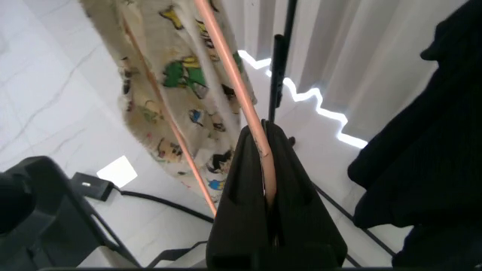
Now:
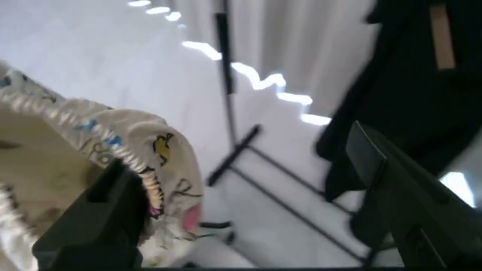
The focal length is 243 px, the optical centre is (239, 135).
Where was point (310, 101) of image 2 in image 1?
[346, 121]
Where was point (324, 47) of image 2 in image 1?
[373, 70]
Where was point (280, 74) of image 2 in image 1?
[318, 90]
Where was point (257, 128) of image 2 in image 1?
[292, 141]
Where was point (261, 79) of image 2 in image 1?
[298, 92]
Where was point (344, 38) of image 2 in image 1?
[396, 64]
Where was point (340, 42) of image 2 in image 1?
[391, 68]
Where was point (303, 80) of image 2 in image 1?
[345, 100]
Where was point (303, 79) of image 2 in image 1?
[344, 99]
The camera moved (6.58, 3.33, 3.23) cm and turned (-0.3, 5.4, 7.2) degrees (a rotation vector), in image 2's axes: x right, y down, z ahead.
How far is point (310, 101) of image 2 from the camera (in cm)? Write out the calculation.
In image 1: (346, 121)
Lens distortion: small
Corrected for the turn = (346, 121) rotated by (0.3, -5.4, -7.2) degrees = (317, 109)
Disparity in y = 109 - 101 = 8 px, too small to triangulate
Depth: about 128.3 cm
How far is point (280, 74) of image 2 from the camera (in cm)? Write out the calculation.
In image 1: (318, 90)
Lens distortion: small
Corrected for the turn = (318, 90) rotated by (0.3, -5.4, -7.2) degrees = (287, 82)
Disparity in y = 82 - 74 = 8 px, too small to triangulate
Depth: about 133.6 cm
